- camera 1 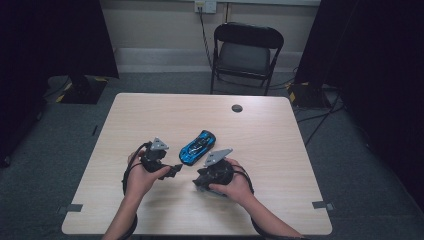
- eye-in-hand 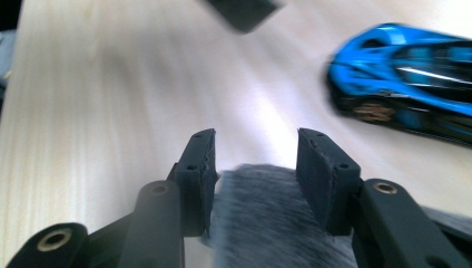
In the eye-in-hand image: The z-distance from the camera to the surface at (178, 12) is 23.1 cm.
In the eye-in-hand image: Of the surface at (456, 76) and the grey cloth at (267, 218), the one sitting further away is the surface at (456, 76).
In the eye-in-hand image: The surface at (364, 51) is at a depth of 15.2 cm.
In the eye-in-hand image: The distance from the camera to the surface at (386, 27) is 15.7 cm.
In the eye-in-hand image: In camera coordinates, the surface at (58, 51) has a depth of 22.2 cm.
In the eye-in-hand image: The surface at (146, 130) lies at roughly 16.8 cm from the camera.
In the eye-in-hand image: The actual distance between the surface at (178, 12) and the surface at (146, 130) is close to 13.0 cm.
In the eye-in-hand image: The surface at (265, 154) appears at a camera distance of 14.9 cm.
